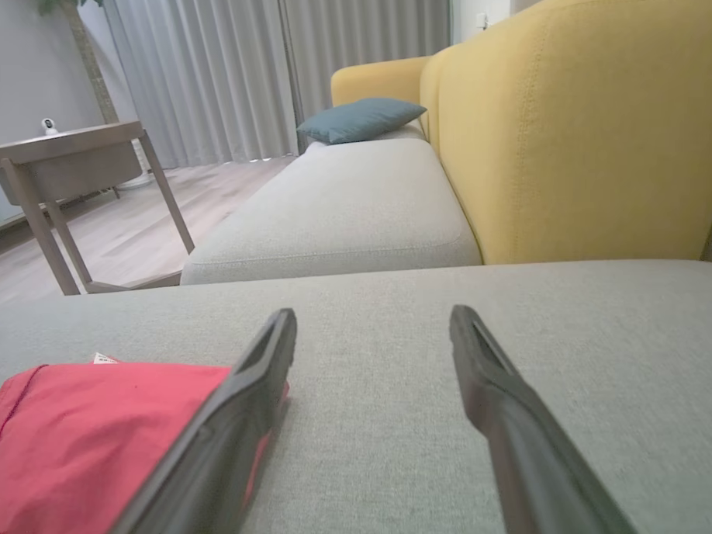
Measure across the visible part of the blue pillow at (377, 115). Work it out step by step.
True size ≈ 52.2 cm
Edge pixels: (308, 135), (417, 105)
Size in the image = √((417 − 308)² + (135 − 105)²) = 113 px
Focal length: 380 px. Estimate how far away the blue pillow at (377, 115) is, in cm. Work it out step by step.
Depth = focal length × true size ÷ size in the image = 380 × 52.2 ÷ 113 = 175.5 cm
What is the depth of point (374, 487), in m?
0.226
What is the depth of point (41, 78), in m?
2.661
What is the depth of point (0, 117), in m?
2.377
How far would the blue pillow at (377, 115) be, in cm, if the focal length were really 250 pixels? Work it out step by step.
Depth = focal length × true size ÷ size in the image = 250 × 52.2 ÷ 113 = 115.5 cm
